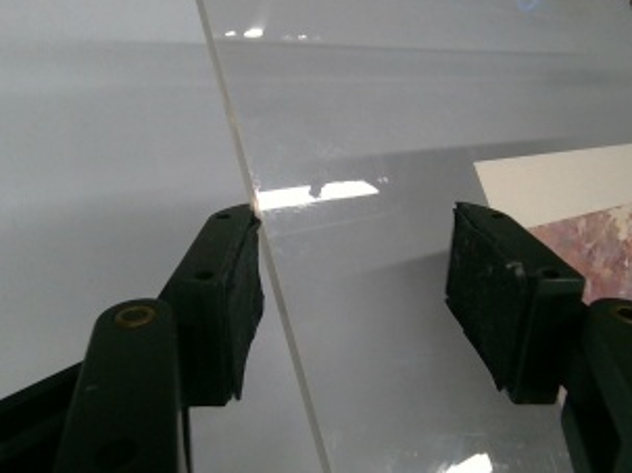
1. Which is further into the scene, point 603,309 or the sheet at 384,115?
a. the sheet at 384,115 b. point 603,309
a
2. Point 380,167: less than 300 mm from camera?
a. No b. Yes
b
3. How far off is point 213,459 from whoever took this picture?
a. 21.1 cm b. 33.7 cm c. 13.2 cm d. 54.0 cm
c
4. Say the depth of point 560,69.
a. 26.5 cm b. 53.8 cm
a
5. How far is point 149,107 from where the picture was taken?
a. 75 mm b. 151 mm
b
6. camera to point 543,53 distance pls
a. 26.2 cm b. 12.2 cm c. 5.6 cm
a
